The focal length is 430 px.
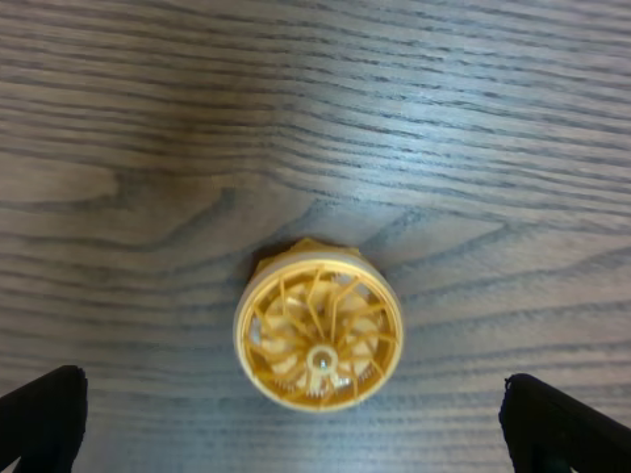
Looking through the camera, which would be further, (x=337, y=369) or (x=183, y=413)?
(x=183, y=413)

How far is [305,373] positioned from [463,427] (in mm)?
75

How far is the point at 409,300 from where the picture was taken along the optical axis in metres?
0.15

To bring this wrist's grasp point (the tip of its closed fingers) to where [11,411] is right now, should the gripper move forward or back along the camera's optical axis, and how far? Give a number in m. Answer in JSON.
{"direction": "back", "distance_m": 0.026}

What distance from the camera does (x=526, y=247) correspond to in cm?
14.9

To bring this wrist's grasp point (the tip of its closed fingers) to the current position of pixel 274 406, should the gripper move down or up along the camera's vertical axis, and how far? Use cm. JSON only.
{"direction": "down", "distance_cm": 3.0}

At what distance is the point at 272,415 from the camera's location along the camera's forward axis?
160mm

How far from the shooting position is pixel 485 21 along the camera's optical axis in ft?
0.43

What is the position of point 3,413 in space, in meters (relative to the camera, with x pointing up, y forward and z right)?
(-0.029, 0.068, -0.052)

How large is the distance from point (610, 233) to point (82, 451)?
0.689ft

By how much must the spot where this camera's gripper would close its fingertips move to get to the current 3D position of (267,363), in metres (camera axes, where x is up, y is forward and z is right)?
(-0.005, 0.036, -0.010)

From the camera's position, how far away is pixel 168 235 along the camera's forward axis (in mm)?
143

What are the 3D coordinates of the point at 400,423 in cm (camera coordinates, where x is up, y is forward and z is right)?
(-7.1, 16.3, 3.2)

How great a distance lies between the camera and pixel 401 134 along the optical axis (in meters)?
0.14

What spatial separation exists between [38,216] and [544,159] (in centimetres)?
17.0

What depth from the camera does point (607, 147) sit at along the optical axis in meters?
0.14

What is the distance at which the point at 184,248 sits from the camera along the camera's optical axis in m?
0.14

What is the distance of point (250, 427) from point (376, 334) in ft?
0.23

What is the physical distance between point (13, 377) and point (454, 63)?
7.48 inches

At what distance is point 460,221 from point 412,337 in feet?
0.15

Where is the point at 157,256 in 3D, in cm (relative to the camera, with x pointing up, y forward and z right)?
(-0.7, 14.5, -5.5)

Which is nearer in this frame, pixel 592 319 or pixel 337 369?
pixel 337 369

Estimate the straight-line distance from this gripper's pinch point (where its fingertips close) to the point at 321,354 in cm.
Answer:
3.3

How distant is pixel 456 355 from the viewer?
0.16 m
